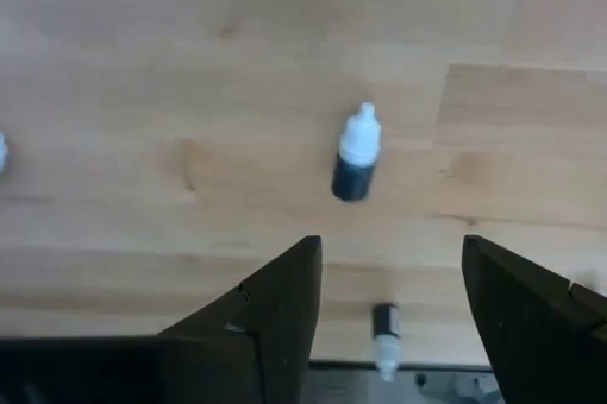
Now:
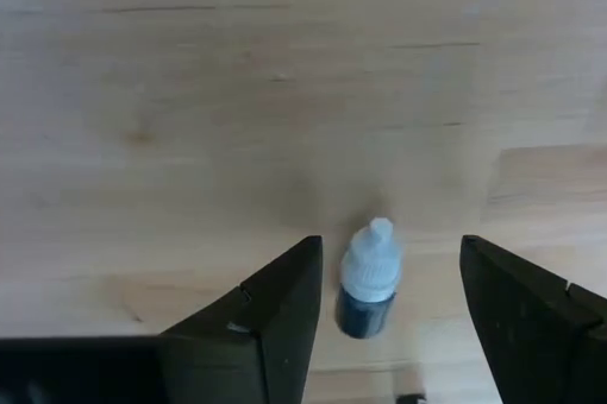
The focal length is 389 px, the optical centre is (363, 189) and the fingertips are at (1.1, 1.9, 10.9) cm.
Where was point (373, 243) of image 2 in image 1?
[360, 117]
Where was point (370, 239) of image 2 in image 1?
[358, 115]
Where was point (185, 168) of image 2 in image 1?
[249, 57]
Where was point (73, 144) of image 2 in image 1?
[186, 31]
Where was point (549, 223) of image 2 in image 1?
[483, 131]
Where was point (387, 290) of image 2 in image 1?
[369, 155]
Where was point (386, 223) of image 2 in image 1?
[370, 105]
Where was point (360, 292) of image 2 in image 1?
[349, 156]
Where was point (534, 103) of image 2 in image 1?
[466, 31]
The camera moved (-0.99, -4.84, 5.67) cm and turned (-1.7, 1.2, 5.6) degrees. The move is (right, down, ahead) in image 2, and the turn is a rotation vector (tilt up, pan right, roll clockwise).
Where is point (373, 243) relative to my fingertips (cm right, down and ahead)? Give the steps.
In image 1: (360, 117)
Lens distortion: small
Corrected for the turn = (360, 117) rotated by (1.7, -1.2, -5.6) degrees = (344, 106)
Parallax in y = 106 − 243 = -137 px
Pixels from centre = 106 − 189 = -83 px
Depth = (focal length × move down − pixels from centre × move ahead) / parallax = (389 × (-4.84) − (-83) × 5.67) / (-137) = (-1882.76 − (-470.61)) / (-137) = -1412.15 / (-137) = 10.3 cm
Right of the camera = (x − centre x) × depth / focal length = (373 − 363) × 10.3 / 389 = 0.3 cm
Down from the camera = (y − centre y) × depth / focal length = (243 − 189) × 10.3 / 389 = 1.4 cm
From the fingertips = (right, down, depth) − fingertips = (0.3, 1.4, 10.3) − (1.1, 1.9, 10.9) = (-0.8, -0.5, -0.6) cm
Between the fingers? yes
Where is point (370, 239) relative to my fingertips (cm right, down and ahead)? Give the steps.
In image 1: (358, 115)
Lens distortion: small
Corrected for the turn = (358, 115) rotated by (1.7, -1.2, -5.6) degrees = (342, 104)
Parallax in y = 104 − 239 = -135 px
Pixels from centre = 104 − 189 = -85 px
Depth = (focal length × move down − pixels from centre × move ahead) / parallax = (389 × (-4.84) − (-85) × 5.67) / (-135) = (-1882.76 − (-481.95)) / (-135) = -1400.81 / (-135) = 10.4 cm
Right of the camera = (x − centre x) × depth / focal length = (370 − 363) × 10.4 / 389 = 0.2 cm
Down from the camera = (y − centre y) × depth / focal length = (239 − 189) × 10.4 / 389 = 1.3 cm
From the fingertips = (right, down, depth) − fingertips = (0.2, 1.3, 10.4) − (1.1, 1.9, 10.9) = (-0.9, -0.6, -0.5) cm
Between the fingers? yes
